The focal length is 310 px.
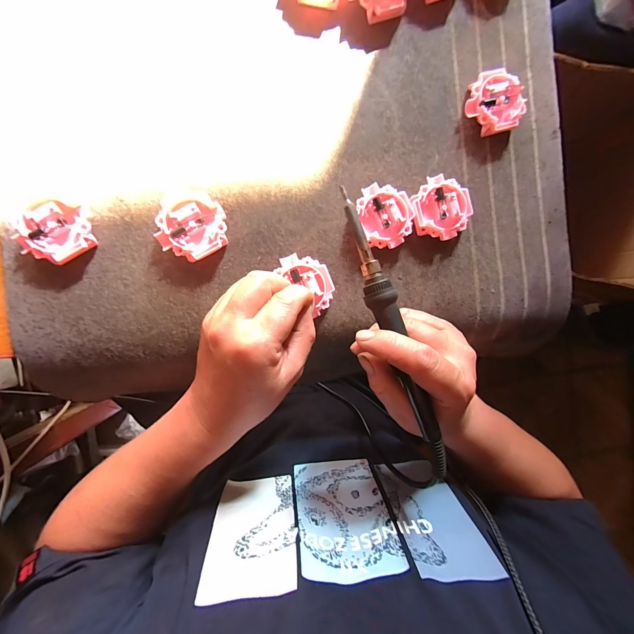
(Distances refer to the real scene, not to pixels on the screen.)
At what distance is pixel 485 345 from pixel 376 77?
27.7 centimetres

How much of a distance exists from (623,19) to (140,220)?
0.799 metres

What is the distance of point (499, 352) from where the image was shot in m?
0.343

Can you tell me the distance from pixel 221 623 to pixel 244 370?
0.144 metres

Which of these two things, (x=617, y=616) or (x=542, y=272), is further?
(x=542, y=272)

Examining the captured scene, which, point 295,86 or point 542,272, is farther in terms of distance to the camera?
point 542,272

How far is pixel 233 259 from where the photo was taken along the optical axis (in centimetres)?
26.4

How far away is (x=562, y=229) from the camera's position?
0.300 m

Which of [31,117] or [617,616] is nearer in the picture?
[617,616]

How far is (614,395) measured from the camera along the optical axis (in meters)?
1.064

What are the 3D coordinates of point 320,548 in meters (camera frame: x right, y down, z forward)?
(0.003, 0.173, 0.229)

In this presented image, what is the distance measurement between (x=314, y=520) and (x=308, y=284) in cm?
19.5

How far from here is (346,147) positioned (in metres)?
0.272

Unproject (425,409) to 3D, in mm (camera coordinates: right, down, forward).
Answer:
(75, 64, 212)

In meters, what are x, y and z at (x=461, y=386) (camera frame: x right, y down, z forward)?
(0.094, 0.045, 0.198)

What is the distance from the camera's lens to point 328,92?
270 millimetres

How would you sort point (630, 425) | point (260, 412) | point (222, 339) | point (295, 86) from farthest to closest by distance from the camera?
1. point (630, 425)
2. point (295, 86)
3. point (260, 412)
4. point (222, 339)

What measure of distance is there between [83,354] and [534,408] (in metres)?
1.300

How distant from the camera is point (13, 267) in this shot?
0.805 feet

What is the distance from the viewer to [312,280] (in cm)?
25.8

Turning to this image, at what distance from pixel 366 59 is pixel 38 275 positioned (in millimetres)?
334

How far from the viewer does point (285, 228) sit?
26.8 centimetres

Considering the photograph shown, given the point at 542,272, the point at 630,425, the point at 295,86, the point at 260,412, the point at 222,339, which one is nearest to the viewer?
the point at 222,339
